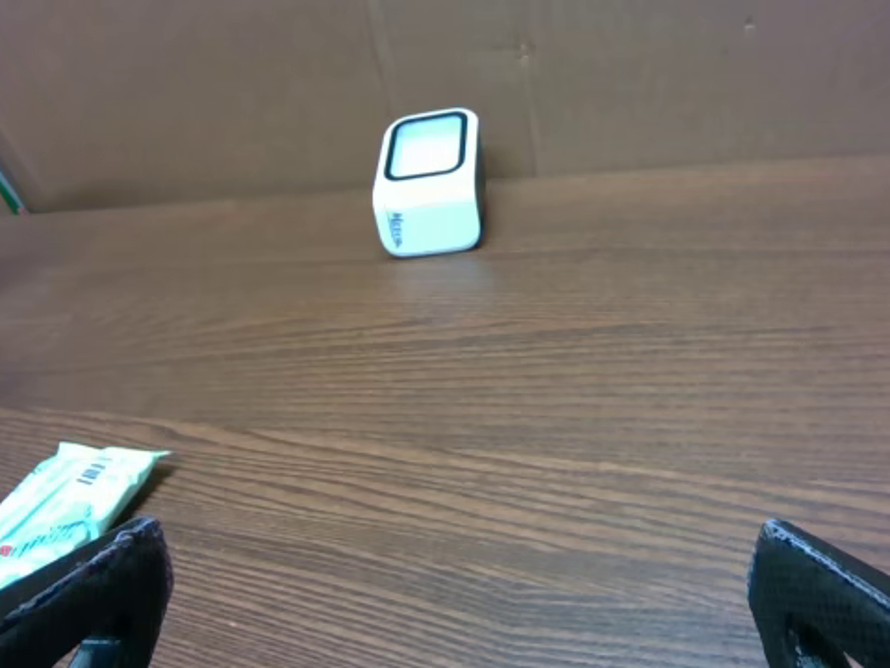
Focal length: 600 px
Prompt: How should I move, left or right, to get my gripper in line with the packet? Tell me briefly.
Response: Going by the photo, left.

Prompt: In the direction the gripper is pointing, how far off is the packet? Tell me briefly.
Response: Around 189 millimeters forward.

